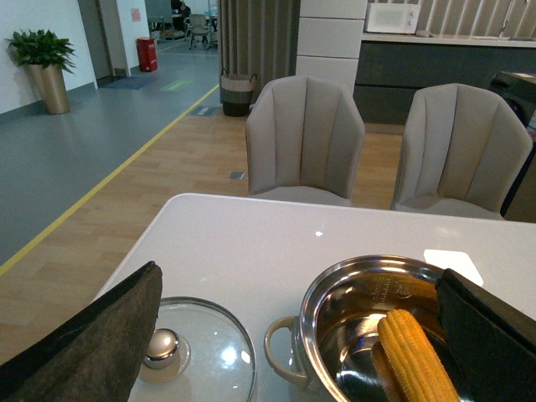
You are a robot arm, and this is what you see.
The pot at (310, 342) is located 27.4 cm from the end effector's fingertips.
Aligning the TCP with the corn at (414, 356) requires a shift to the right.
The approach depth from the fingertips to the corn at (414, 356) is about 13.5 cm.
Pointing the TCP at the corn at (414, 356) means moving it in the image down.
